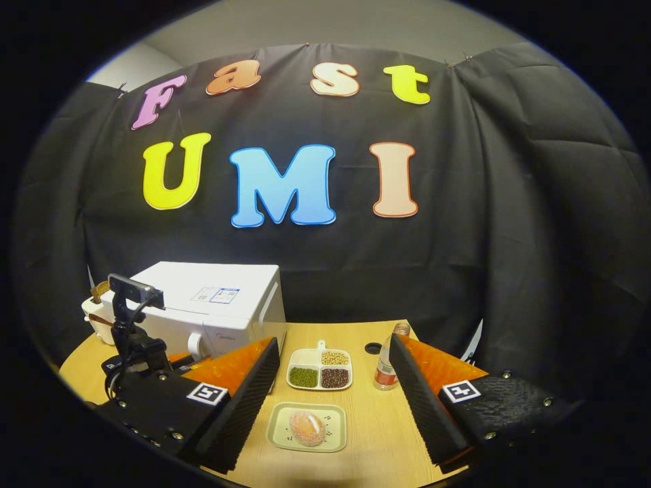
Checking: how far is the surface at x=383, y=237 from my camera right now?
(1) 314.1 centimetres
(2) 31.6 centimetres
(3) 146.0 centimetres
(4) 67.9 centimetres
4
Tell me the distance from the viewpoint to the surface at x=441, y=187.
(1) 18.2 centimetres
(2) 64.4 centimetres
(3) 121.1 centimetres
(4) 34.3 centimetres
2
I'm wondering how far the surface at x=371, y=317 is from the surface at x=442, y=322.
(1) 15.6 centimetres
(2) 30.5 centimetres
2
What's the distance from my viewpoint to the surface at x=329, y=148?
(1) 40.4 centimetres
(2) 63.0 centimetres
2
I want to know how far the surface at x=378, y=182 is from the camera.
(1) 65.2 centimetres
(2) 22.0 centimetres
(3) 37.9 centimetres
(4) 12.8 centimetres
1
